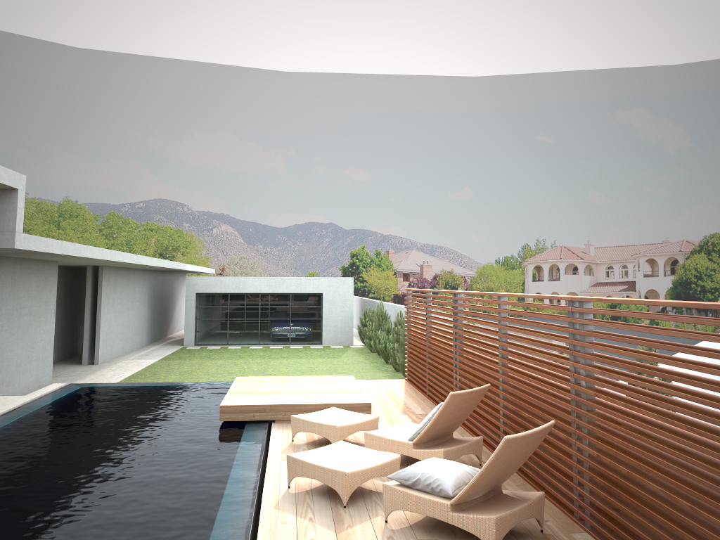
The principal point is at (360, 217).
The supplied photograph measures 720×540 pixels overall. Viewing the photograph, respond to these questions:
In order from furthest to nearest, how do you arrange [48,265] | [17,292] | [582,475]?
[48,265], [17,292], [582,475]

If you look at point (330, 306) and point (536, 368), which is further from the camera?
point (330, 306)

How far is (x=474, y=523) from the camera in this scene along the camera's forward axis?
4246 mm

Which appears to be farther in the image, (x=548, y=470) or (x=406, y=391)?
(x=406, y=391)

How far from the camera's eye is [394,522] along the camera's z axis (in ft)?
15.7

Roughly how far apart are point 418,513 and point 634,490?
1517mm

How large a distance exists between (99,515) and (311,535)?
5.77 feet

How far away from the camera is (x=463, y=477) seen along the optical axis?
469 centimetres

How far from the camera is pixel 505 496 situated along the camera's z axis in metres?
4.73

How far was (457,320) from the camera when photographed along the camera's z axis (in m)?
8.42

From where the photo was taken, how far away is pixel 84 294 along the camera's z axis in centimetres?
2175

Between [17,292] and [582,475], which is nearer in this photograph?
[582,475]

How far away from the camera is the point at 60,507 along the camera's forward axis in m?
5.12

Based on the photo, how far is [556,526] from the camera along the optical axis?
474cm

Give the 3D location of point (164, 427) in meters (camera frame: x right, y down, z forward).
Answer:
(-2.51, 2.69, 7.97)

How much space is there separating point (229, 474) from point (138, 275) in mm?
18794

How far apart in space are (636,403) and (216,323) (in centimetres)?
2259

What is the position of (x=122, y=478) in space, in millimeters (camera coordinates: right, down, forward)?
(-2242, 2463, 5871)

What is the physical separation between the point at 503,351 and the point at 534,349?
0.70 m

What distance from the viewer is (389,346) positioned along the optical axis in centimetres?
1927

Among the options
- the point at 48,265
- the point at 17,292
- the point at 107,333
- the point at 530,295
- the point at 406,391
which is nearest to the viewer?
the point at 530,295

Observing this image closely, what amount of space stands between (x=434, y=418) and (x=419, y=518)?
1.16 metres

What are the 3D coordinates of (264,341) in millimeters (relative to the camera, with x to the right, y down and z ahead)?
(-3906, 5027, 25289)
